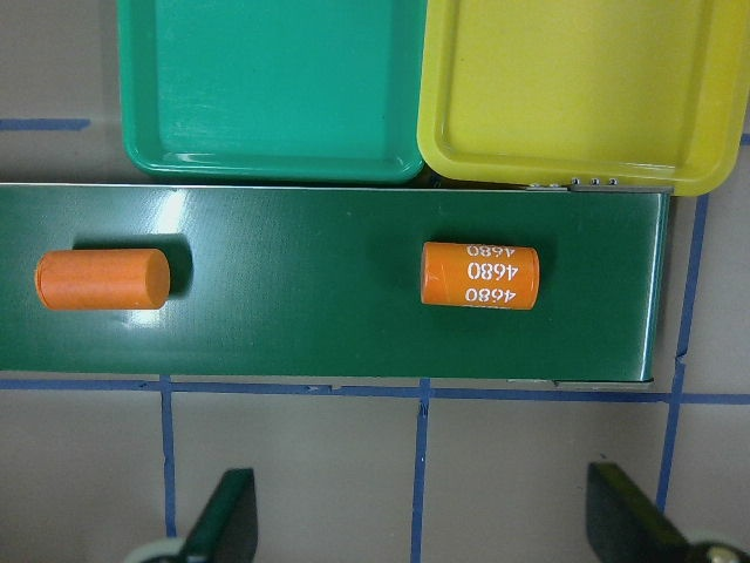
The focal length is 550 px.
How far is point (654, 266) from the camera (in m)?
0.419
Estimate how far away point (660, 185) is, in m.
0.411
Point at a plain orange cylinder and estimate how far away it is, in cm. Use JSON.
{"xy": [123, 278], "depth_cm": 39.1}
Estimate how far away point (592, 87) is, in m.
0.461
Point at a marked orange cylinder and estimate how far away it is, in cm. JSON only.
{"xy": [493, 276], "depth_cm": 39.1}
